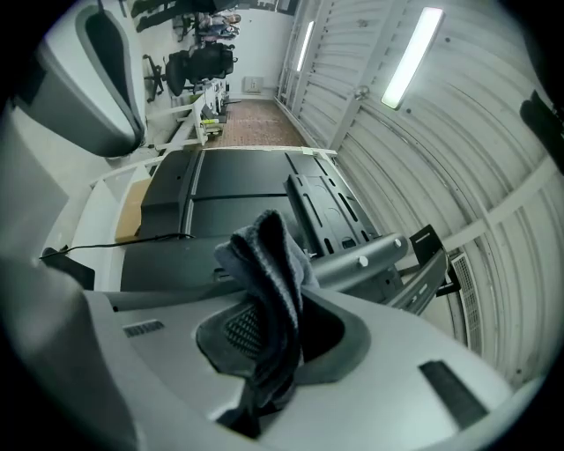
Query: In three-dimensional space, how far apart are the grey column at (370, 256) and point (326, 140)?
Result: 287.6 centimeters
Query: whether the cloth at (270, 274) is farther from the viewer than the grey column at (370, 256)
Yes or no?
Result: no
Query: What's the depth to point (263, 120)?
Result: 277.8 centimeters
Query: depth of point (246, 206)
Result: 31.6 centimeters
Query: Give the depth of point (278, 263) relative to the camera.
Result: 8.5 centimeters
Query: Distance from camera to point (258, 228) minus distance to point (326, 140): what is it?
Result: -228.8 centimeters
